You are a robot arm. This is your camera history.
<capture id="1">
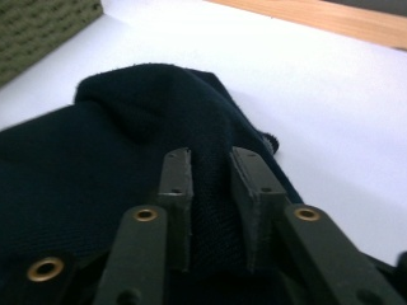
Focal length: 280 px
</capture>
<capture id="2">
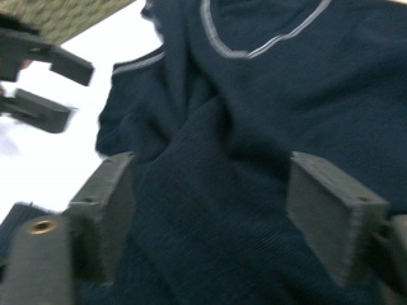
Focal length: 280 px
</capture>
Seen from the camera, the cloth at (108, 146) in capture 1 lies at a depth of 17.7 cm.
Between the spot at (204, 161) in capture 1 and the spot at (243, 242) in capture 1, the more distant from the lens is the spot at (204, 161) in capture 1.
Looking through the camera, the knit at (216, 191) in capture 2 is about 19.7 cm away.
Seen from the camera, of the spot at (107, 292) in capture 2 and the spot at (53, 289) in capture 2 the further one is the spot at (107, 292) in capture 2.
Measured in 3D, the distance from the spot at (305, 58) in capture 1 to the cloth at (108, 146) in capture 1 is 23.0 cm.
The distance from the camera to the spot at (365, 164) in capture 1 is 22.5 cm.
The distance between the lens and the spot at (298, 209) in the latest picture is 9.5 cm.
